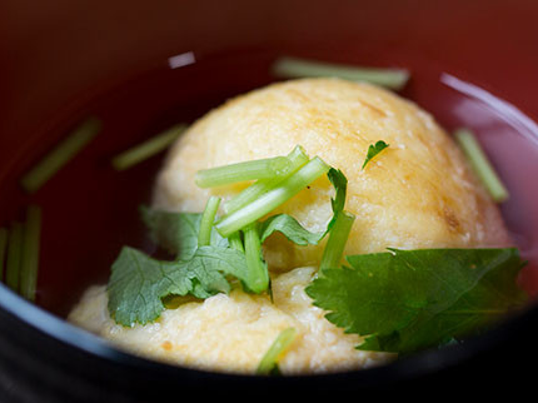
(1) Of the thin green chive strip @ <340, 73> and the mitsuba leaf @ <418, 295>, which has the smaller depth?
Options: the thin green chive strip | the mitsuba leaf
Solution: the mitsuba leaf
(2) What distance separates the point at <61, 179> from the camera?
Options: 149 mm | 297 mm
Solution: 297 mm
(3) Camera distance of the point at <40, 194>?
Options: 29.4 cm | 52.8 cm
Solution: 29.4 cm
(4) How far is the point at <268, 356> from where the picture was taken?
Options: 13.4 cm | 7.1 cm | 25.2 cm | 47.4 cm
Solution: 25.2 cm
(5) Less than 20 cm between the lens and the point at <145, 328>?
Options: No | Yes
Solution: No
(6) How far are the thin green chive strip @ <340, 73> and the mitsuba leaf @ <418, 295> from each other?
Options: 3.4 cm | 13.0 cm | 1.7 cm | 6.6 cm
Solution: 6.6 cm
